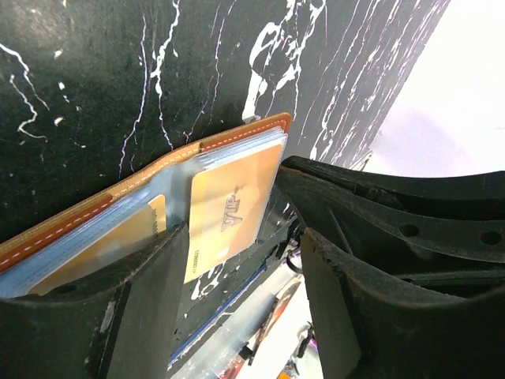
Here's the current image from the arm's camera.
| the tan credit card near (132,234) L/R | Left |
